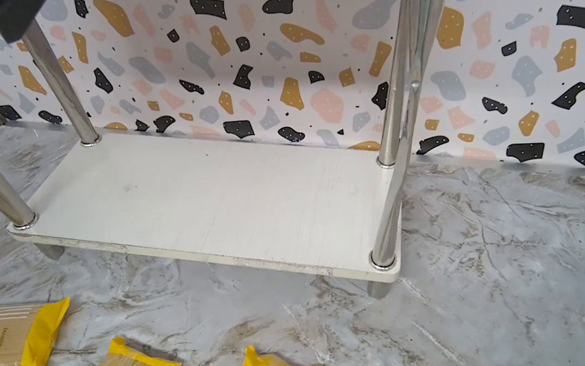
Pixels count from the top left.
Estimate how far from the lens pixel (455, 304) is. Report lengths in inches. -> about 16.8 inches
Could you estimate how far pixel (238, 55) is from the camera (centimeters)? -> about 62.6 centimeters
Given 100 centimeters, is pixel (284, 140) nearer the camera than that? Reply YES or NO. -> YES
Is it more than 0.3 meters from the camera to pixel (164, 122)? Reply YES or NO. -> YES
